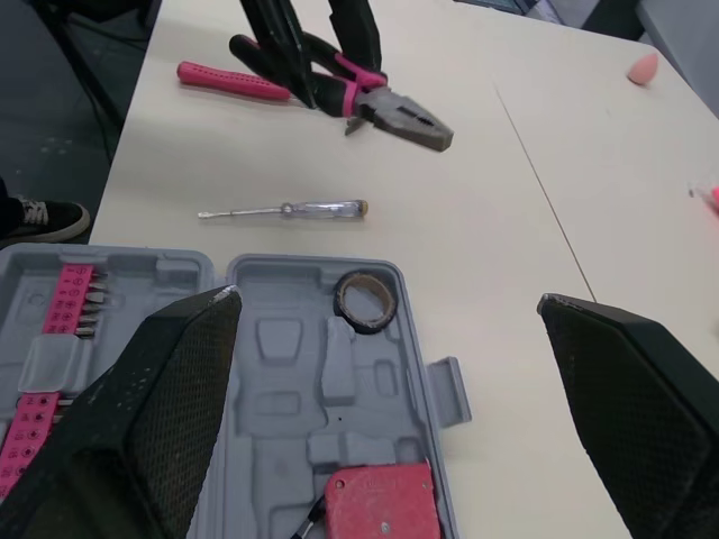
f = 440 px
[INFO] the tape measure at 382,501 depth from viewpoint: 22.2 cm
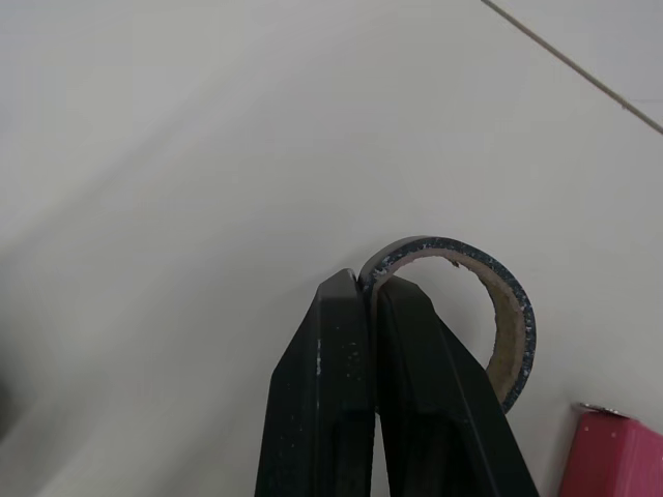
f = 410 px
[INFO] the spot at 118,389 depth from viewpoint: 9.9 cm
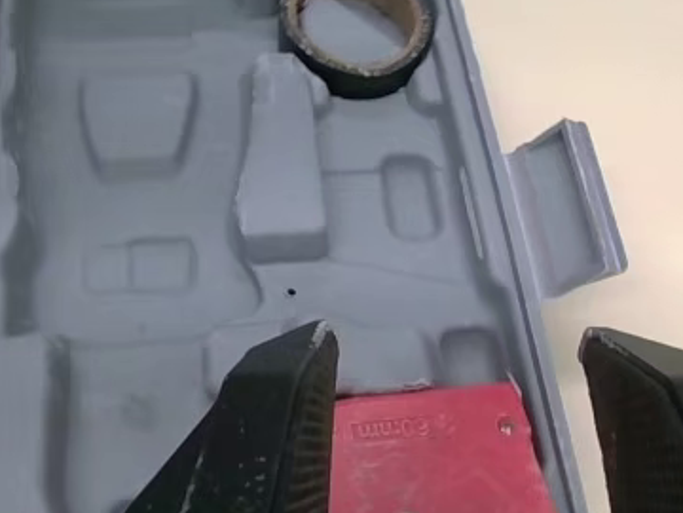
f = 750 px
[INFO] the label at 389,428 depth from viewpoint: 14.8 cm
